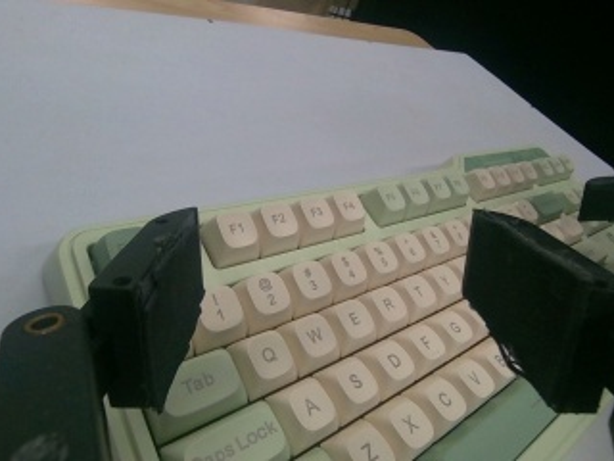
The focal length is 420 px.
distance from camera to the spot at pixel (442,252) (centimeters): 19.5
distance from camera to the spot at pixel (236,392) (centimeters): 11.7
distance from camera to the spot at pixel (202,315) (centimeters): 12.4
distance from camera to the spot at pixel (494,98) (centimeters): 50.3
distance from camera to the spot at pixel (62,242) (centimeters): 13.0
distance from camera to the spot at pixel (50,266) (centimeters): 13.7
